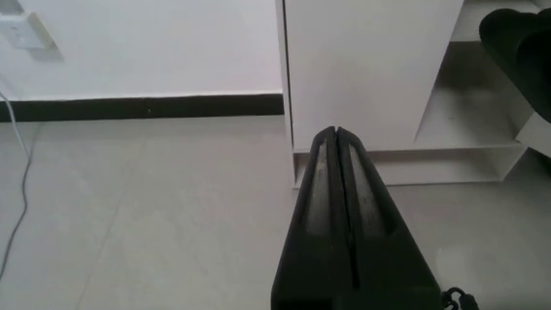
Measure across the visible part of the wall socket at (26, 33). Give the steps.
Real size ≈ 7.1 cm
Edge pixels: (26, 12), (26, 48)
Apparent size = 48 - 12 = 36 px
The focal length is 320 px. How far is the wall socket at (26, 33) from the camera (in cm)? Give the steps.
Distance from the camera = focal length × real size / apparent size = 320 × 7.1 / 36 = 63.1 cm
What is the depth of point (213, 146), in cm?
72.1
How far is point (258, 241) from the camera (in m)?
0.589
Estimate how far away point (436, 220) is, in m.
0.626
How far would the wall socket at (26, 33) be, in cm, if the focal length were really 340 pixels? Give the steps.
Distance from the camera = focal length × real size / apparent size = 340 × 7.1 / 36 = 67.1 cm
